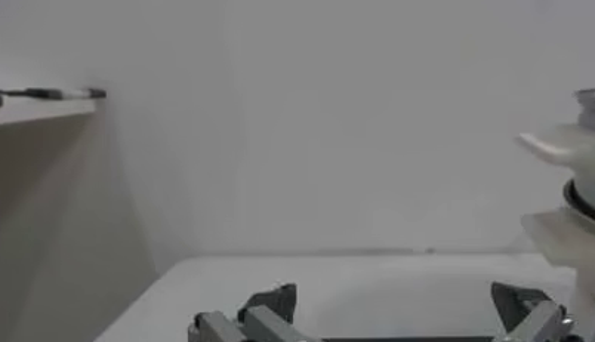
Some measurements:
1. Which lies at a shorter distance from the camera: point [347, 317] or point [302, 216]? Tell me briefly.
Closer: point [347, 317]
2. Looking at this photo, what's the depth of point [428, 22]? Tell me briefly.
Around 566 mm.
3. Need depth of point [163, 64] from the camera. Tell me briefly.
I'd estimate 631 mm.
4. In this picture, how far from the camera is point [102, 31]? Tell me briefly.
636 mm, roughly.
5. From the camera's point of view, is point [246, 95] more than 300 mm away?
Yep
